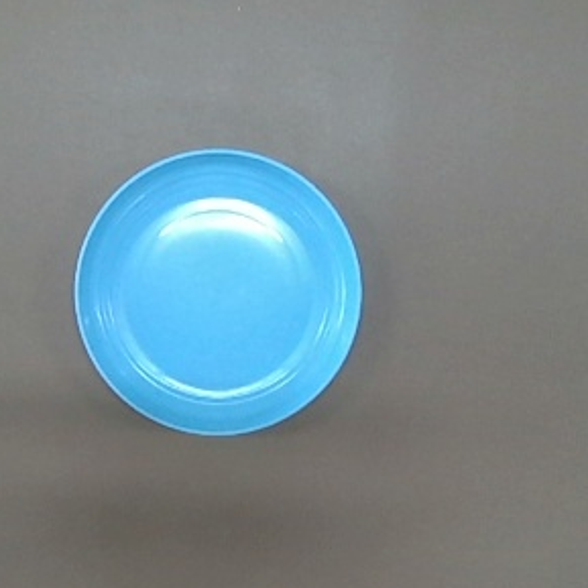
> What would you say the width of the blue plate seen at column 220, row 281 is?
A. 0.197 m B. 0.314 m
A. 0.197 m
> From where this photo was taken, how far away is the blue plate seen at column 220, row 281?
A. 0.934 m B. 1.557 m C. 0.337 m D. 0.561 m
D. 0.561 m
